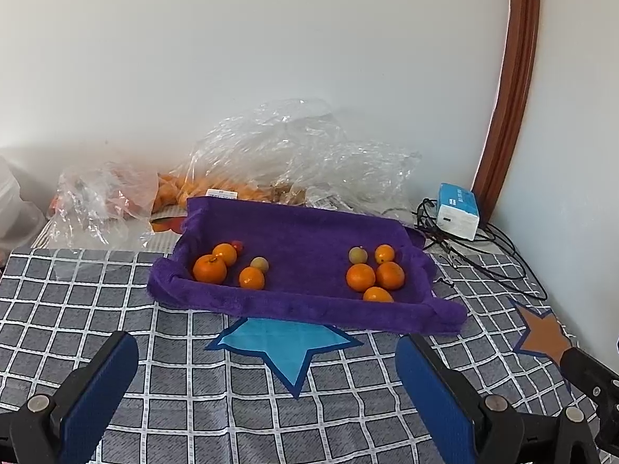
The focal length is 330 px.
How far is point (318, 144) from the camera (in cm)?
58.7
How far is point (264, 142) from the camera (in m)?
0.574
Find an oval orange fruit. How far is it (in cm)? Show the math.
Location: (209, 268)
Edges: (193, 267), (226, 270)
Apparent size = sqrt((226 - 193)**2 + (270 - 267)**2) = 33 px
Actual size ~ 4.2 cm
Distance = focal length * actual size / apparent size = 330 * 4.2 / 33 = 42.0 cm
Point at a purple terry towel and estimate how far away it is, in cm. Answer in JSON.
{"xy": [305, 245], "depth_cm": 49.9}
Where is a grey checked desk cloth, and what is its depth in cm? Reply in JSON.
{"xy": [209, 463], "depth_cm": 22.8}
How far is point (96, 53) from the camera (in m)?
0.475
